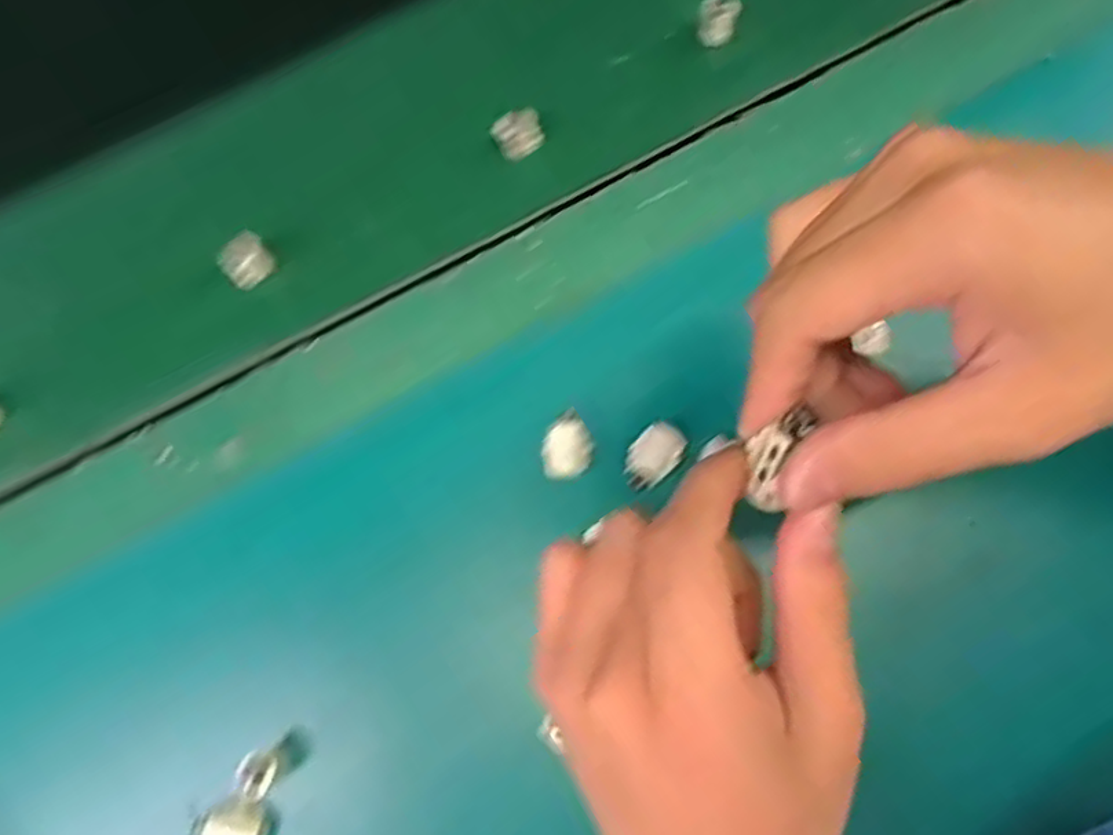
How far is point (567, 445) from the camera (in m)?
0.365
